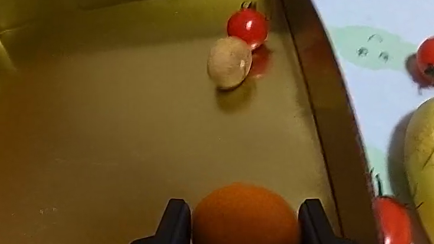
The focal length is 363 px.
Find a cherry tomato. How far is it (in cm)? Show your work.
Location: (248, 28)
Endpoints: (232, 15), (265, 38)
Size in pixels = √((265 − 232)² + (38 − 15)²) = 40 px
True size ≈ 2.6 cm
Depth = focal length × true size ÷ size in pixels = 363 × 2.6 ÷ 40 = 23.6 cm
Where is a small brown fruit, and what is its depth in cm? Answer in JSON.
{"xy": [229, 70], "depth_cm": 20.0}
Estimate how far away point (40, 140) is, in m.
0.201
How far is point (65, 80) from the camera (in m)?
0.235
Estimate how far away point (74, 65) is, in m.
0.244
